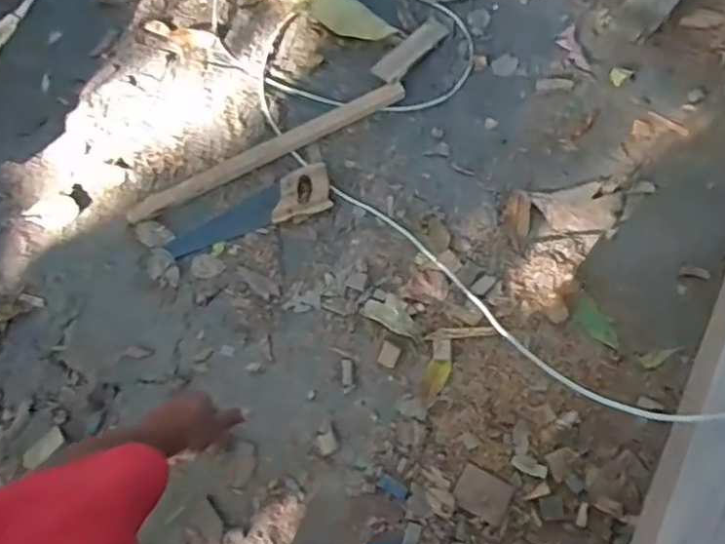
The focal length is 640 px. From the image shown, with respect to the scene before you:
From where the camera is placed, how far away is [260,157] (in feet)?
5.162

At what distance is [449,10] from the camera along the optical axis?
1680 mm

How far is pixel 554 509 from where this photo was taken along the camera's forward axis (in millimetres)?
1287

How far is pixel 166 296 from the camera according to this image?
147.6 cm

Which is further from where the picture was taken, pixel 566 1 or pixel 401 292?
pixel 566 1

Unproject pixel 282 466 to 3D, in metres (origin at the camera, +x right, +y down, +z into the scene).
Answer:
(-0.166, 0.402, 1.348)

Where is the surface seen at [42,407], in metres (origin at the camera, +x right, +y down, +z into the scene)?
(-0.693, 0.291, 1.416)

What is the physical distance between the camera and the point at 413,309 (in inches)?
57.09

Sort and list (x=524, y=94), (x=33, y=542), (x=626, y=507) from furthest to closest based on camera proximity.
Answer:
1. (x=524, y=94)
2. (x=626, y=507)
3. (x=33, y=542)

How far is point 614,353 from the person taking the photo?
1.379 metres

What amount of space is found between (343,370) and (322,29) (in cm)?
89.4

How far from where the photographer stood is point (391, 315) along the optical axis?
56.95 inches

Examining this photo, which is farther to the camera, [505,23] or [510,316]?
[505,23]

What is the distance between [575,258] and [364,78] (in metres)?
0.688

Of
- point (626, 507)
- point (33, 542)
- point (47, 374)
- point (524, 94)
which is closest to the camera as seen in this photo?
point (33, 542)

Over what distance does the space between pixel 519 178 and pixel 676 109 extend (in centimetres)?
44.0

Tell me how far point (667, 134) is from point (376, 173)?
28.42 inches

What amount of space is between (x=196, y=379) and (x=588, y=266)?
93.4cm

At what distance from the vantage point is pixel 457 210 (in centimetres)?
152.6

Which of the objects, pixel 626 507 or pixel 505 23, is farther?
pixel 505 23

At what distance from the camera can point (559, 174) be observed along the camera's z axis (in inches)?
59.94

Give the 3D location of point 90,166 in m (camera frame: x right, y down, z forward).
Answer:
(-0.665, -0.259, 1.569)

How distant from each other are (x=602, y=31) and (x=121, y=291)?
4.460 feet
